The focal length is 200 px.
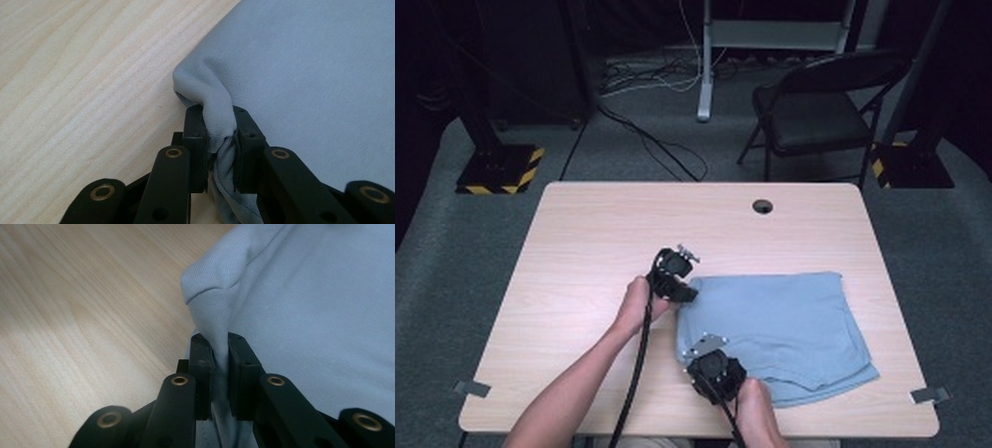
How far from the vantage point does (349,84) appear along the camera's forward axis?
111 mm

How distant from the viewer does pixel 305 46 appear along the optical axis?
116mm

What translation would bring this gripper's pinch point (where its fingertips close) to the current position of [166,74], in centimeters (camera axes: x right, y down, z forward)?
(-2.8, -3.0, 0.8)

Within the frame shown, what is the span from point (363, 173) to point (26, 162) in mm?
171

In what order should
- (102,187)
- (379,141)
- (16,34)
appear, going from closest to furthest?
(102,187) → (379,141) → (16,34)

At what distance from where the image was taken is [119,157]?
0.11m

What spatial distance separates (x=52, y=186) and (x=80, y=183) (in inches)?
0.56

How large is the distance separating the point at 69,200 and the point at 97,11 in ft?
0.37

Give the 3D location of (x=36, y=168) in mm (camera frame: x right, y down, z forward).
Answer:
(-86, 30, 107)

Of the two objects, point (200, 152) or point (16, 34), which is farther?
point (16, 34)

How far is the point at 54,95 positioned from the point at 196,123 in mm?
88

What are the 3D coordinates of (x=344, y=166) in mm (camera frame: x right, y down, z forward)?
(70, 26, 96)

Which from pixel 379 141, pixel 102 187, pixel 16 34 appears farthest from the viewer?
pixel 16 34

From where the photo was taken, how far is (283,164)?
0.07 meters

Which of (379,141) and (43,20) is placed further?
(43,20)

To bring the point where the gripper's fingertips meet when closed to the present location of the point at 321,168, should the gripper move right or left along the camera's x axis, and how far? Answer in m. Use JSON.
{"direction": "right", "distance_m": 0.049}

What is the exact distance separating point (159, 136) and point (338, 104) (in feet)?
0.32

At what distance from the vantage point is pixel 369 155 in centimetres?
9.8

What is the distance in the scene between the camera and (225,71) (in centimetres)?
10.4

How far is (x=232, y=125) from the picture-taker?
0.09 metres

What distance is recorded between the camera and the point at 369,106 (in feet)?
0.35

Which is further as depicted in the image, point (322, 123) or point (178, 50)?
point (178, 50)

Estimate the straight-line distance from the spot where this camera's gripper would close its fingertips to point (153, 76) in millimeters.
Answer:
47

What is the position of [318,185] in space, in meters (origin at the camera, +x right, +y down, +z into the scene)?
(0.034, 0.021, 0.057)

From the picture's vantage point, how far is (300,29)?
0.391 ft

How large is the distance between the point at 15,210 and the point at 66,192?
2.5 cm

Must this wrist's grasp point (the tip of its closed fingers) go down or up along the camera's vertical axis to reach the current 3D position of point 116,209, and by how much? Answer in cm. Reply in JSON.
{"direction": "down", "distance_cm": 1.8}
